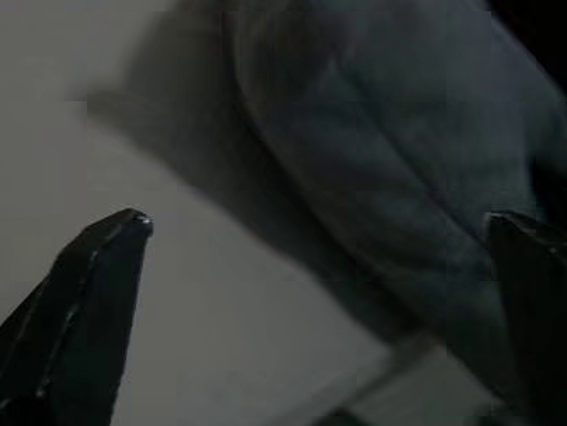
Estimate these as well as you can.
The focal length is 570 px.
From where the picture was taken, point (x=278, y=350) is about 25.5 centimeters away.
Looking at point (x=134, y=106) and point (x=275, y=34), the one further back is point (x=134, y=106).
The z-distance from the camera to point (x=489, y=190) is 22.9 centimeters.
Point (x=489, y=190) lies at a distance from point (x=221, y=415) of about 13.5 centimeters.
